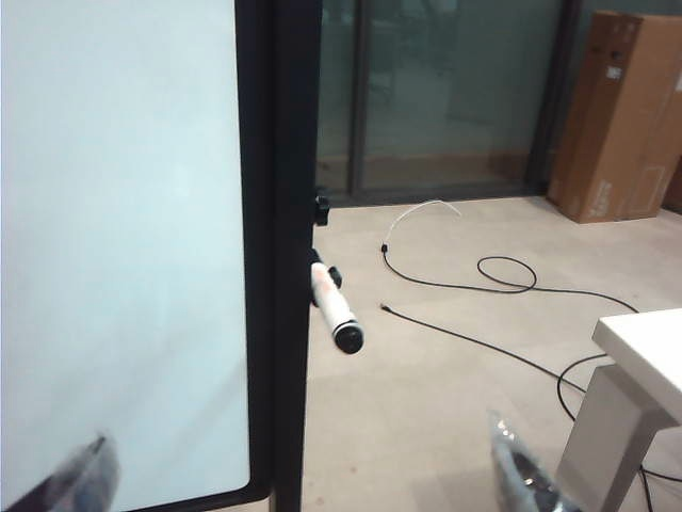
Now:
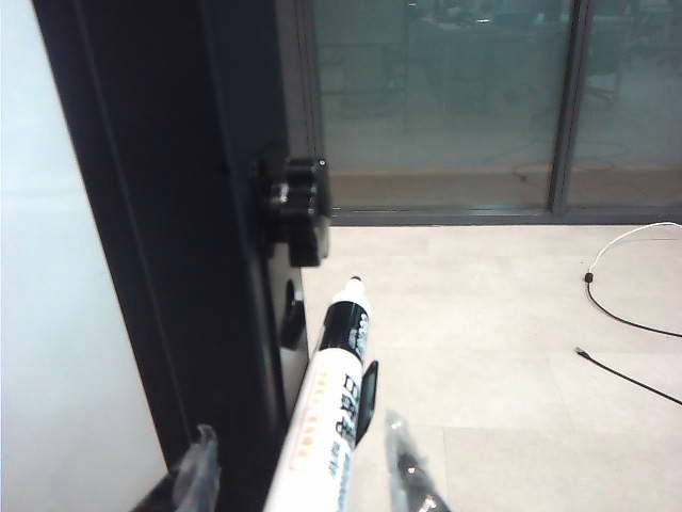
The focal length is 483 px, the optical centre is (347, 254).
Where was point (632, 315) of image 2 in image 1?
[417, 274]
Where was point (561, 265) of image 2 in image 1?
[362, 239]
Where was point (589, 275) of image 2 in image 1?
[384, 246]
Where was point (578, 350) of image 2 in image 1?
[382, 306]
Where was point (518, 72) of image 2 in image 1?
hidden
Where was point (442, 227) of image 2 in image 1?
hidden
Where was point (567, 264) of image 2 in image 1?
[367, 238]
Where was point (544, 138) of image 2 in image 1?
[340, 132]
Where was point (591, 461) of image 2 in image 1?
[399, 386]
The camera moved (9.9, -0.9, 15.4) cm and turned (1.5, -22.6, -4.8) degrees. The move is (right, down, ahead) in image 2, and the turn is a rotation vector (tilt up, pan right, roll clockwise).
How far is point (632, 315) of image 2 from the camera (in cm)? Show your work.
In image 1: (417, 274)
Lens distortion: small
Without the rotation = (417, 274) rotated by (-1.5, 22.6, 4.8) degrees = (633, 306)
Parallax in y = 306 − 315 = -9 px, too small to triangulate
Estimated depth ≈ 156.3 cm
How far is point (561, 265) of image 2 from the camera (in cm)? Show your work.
In image 1: (362, 239)
Lens distortion: small
Without the rotation = (362, 239) rotated by (-1.5, 22.6, 4.8) degrees = (566, 261)
Parallax in x = 566 − 561 = 5 px, too small to triangulate
Estimated depth ≈ 188.2 cm
